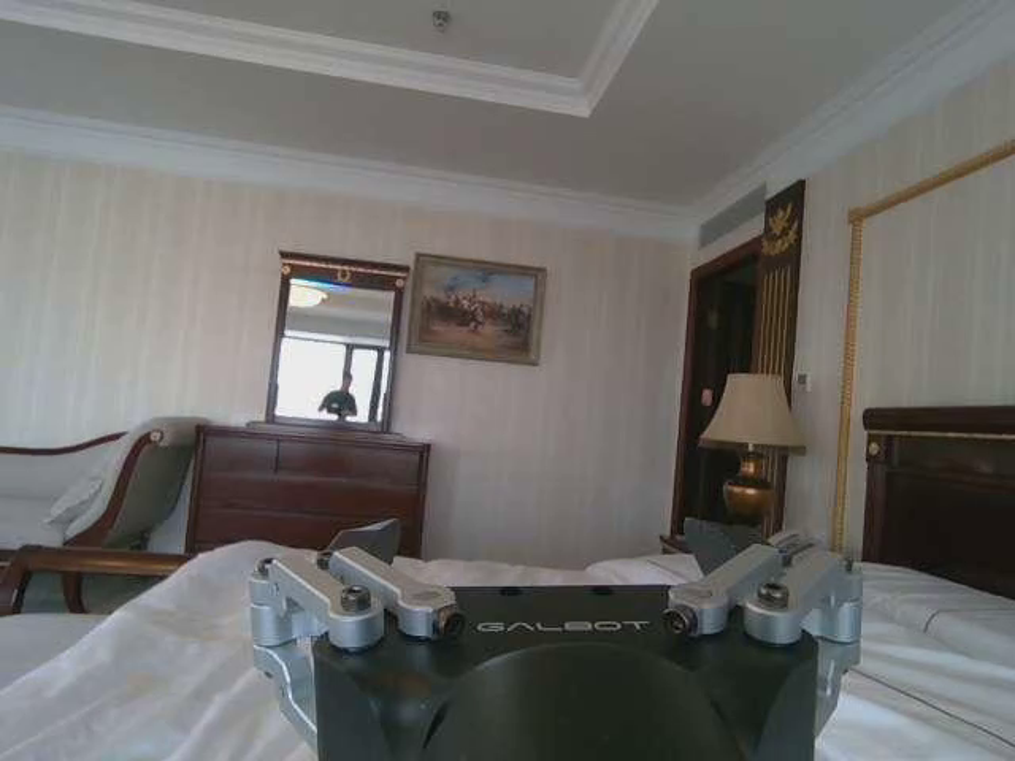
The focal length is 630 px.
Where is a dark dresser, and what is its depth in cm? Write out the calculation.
Location: (310, 493)
Edges: (191, 488), (426, 490)
Span in the image = √((426 - 191)² + (490 - 488)²) = 235 px
Physical span ≈ 110.3 cm
Depth = focal length × physical span / span in the image = 630 × 110.3 / 235 = 295.7 cm
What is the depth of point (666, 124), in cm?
284.3
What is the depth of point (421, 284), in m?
3.58
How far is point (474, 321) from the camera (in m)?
3.63
